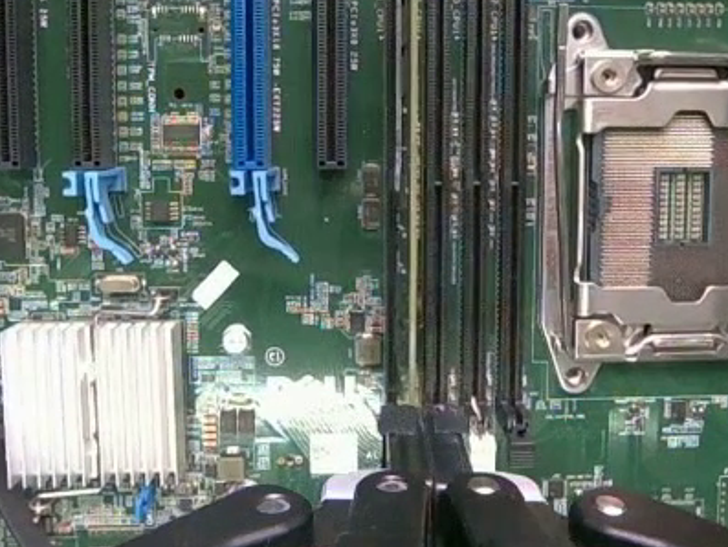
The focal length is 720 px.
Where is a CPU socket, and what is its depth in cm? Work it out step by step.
Location: (677, 155)
Endpoints: (679, 54), (679, 358)
Apparent size = 358 - 54 = 304 px
Real size ≈ 8.2 cm
Distance from the camera = focal length * real size / apparent size = 720 * 8.2 / 304 = 19.4 cm
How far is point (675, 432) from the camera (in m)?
0.203
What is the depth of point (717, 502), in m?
0.205
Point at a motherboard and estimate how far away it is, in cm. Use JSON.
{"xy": [274, 90], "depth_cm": 19.1}
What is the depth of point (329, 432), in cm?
19.8
